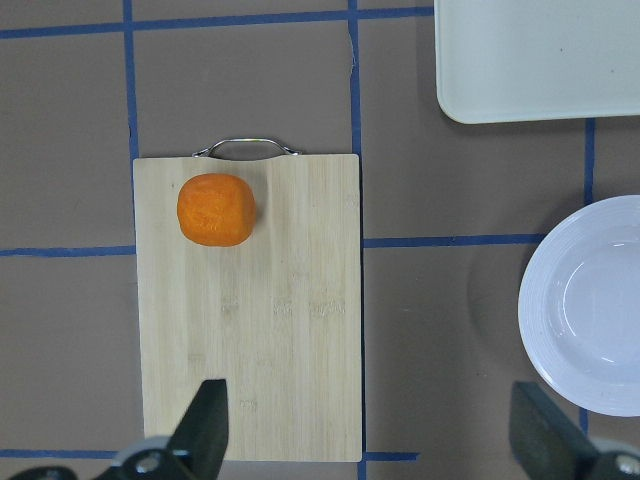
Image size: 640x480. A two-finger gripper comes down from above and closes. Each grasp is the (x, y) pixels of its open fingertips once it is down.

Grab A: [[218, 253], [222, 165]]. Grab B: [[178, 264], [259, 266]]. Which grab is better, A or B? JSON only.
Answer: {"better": "A", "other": "misses"}

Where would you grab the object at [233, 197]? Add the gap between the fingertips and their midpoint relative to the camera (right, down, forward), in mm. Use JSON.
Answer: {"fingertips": [[174, 210], [261, 210]], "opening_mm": 87, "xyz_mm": [-102, -31, 453]}

